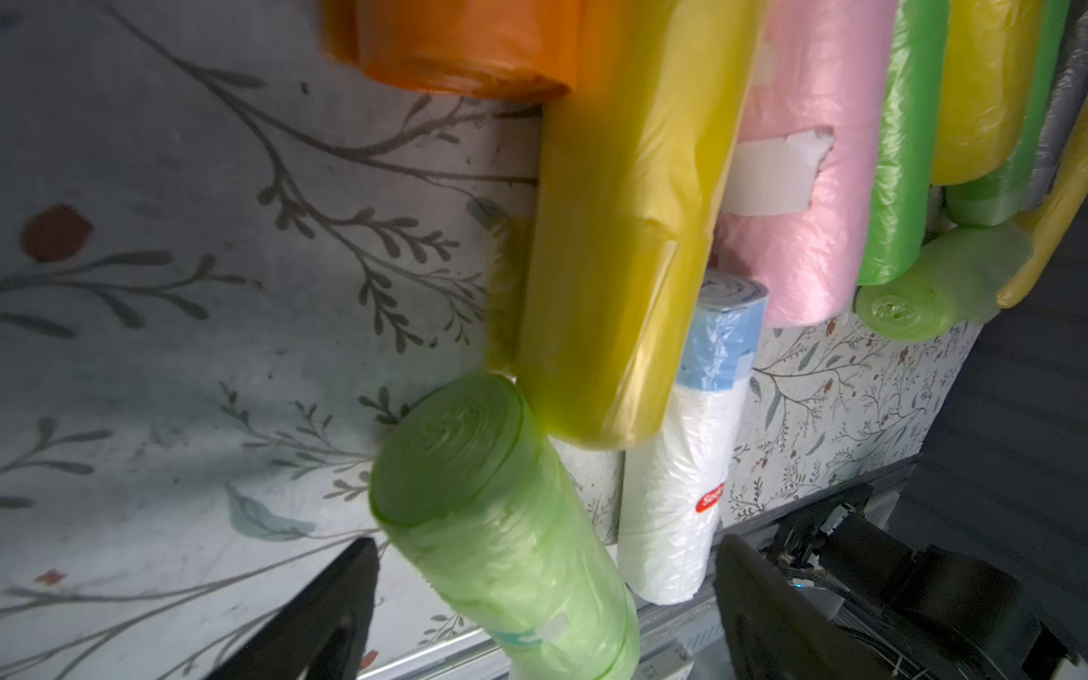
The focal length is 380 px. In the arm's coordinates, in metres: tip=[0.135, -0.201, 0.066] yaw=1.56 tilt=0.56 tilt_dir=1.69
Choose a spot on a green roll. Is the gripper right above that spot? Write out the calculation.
Green roll: pixel (477, 511)
Where the gripper would land: (534, 541)
Gap right in the image ≈ -0.014 m
Gap up in the image ≈ 0.016 m
Image right, in the arm's axes = (cos(yaw), sin(yaw)) = (cos(1.56), sin(1.56)) = (0.011, 1.000)
Image up, in the arm's axes = (-sin(yaw), cos(yaw)) = (-1.000, 0.011)
Move = gap right × image right + gap up × image up = -0.014 × (0.011, 1.000) + 0.016 × (-1.000, 0.011) = (-0.016, -0.014) m
New position = tip + move = (0.135, -0.201) + (-0.016, -0.014) = (0.119, -0.215) m
Length of the move = √((-0.016)² + (-0.014)²) = 0.021 m
Lined up (within 0.02 m)? 0.021 ≥ 0.02, so no
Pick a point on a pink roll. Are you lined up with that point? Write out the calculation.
Pink roll: pixel (821, 69)
Where the gripper would land: (534, 541)
Gap right in the image ≈ 0.090 m
Gap up in the image ≈ 0.106 m
Image right, in the arm's axes = (cos(yaw), sin(yaw)) = (cos(1.56), sin(1.56)) = (0.011, 1.000)
Image up, in the arm's axes = (-sin(yaw), cos(yaw)) = (-1.000, 0.011)
Move = gap right × image right + gap up × image up = 0.090 × (0.011, 1.000) + 0.106 × (-1.000, 0.011) = (-0.105, 0.091) m
New position = tip + move = (0.135, -0.201) + (-0.105, 0.091) = (0.030, -0.110) m
Length of the move = √((-0.105)² + 0.091²) = 0.139 m
Lined up (within 0.02 m)? 0.139 ≥ 0.02, so no
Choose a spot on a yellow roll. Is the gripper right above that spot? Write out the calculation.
Yellow roll: pixel (636, 147)
Where the gripper would land: (534, 541)
Gap right in the image ≈ 0.028 m
Gap up in the image ≈ 0.087 m
Image right, in the arm's axes = (cos(yaw), sin(yaw)) = (cos(1.56), sin(1.56)) = (0.011, 1.000)
Image up, in the arm's axes = (-sin(yaw), cos(yaw)) = (-1.000, 0.011)
Move = gap right × image right + gap up × image up = 0.028 × (0.011, 1.000) + 0.087 × (-1.000, 0.011) = (-0.087, 0.029) m
New position = tip + move = (0.135, -0.201) + (-0.087, 0.029) = (0.048, -0.172) m
Length of the move = √((-0.087)² + 0.029²) = 0.092 m
Lined up (within 0.02 m)? 0.092 ≥ 0.02, so no
